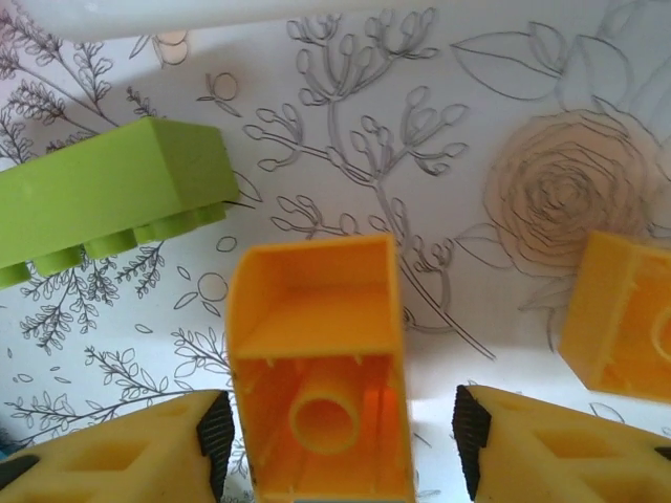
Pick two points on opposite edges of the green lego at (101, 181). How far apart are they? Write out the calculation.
Real span ≈ 2.4 cm
Edge pixels: (89, 140), (123, 251)
Span in pixels = √((123 − 89)² + (251 − 140)²) = 116 px
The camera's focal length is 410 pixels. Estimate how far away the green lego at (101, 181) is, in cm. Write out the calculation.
Depth = focal length × real span ÷ span in pixels = 410 × 2.4 ÷ 116 = 8.5 cm
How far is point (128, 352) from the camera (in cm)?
12.8
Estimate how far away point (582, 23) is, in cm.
9.0
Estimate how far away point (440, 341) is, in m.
0.112
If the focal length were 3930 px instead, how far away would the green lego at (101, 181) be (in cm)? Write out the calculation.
Depth = focal length × real span ÷ span in pixels = 3930 × 2.4 ÷ 116 = 81.3 cm
